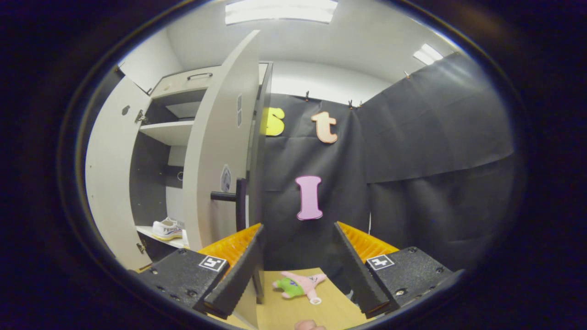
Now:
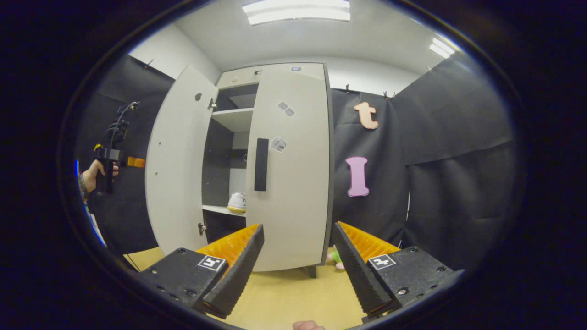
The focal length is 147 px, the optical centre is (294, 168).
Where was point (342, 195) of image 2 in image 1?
[290, 219]
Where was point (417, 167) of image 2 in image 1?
[380, 187]
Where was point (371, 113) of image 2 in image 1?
[331, 125]
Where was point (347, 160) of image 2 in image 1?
[298, 180]
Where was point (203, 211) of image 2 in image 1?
[138, 233]
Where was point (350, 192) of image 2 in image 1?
[300, 215]
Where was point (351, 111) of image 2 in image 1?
[308, 122]
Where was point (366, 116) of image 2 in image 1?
[324, 128]
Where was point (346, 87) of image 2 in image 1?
[306, 94]
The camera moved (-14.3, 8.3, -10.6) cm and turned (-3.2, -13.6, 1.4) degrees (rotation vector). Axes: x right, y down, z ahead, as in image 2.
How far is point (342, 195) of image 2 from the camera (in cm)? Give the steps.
In image 1: (290, 219)
Lens distortion: too large to triangulate
Depth by eye ≈ 90.5 cm
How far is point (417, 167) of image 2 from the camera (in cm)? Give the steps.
In image 1: (380, 187)
Lens distortion: too large to triangulate
Depth by eye ≈ 73.9 cm
